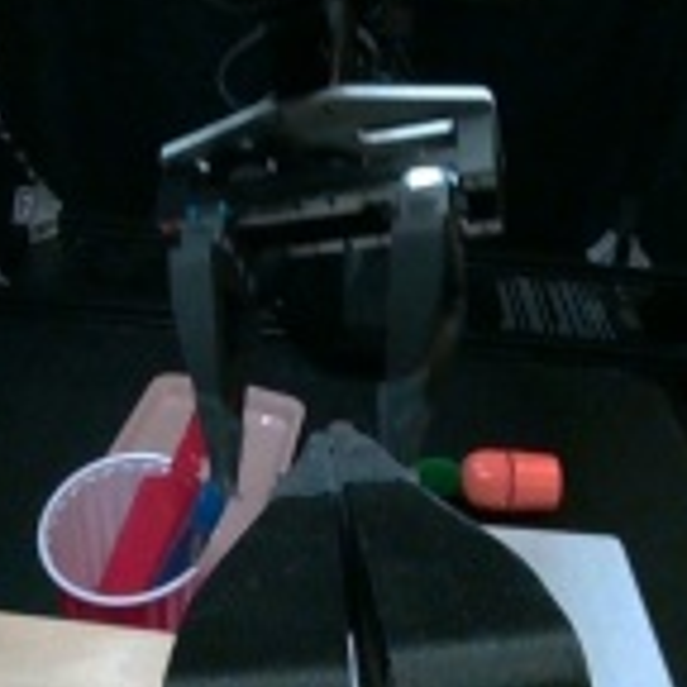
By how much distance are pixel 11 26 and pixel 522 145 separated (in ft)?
1.685

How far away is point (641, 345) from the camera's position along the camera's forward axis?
64.7 cm

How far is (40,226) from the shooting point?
72.1 centimetres

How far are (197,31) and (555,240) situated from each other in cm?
41.4

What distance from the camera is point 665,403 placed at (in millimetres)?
609

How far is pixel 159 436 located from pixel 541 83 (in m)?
0.471

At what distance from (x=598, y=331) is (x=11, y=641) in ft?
1.728

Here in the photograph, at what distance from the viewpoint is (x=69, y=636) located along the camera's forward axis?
30.9cm

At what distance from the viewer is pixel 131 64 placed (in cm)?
76.1

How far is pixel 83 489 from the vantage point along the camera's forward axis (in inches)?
15.51

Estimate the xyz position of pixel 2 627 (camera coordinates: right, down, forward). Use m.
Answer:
(-0.146, 0.091, 0.307)

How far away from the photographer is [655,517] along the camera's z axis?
0.507 meters

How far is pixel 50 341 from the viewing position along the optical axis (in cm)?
60.9

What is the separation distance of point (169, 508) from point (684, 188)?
597 mm

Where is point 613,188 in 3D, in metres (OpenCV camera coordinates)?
(0.280, -0.121, 0.776)

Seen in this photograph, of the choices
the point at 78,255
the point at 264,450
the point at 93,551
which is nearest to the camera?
the point at 93,551

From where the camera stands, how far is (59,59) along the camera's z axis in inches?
29.23

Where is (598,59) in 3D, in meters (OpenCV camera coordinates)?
(0.254, -0.212, 0.745)

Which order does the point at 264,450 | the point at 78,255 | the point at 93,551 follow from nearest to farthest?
the point at 93,551
the point at 264,450
the point at 78,255

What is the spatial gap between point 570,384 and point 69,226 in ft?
1.636

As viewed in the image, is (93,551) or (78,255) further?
(78,255)

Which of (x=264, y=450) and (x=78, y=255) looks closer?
(x=264, y=450)
